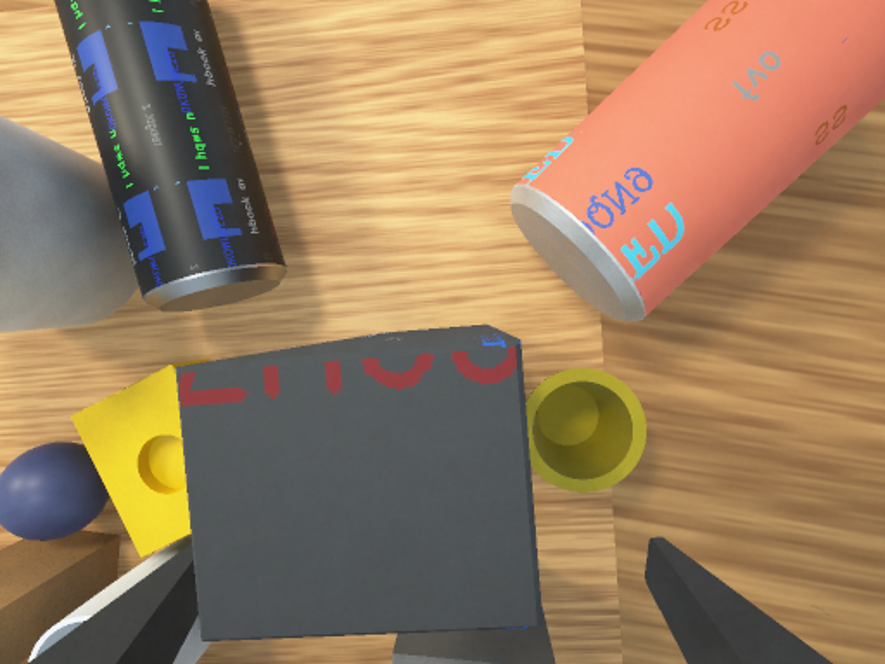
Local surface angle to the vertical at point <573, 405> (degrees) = 90
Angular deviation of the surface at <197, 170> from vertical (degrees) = 55
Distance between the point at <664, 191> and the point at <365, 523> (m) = 0.13
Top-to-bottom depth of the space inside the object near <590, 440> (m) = 0.03
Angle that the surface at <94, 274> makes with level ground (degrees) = 87
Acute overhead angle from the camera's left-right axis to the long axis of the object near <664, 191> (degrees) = 43
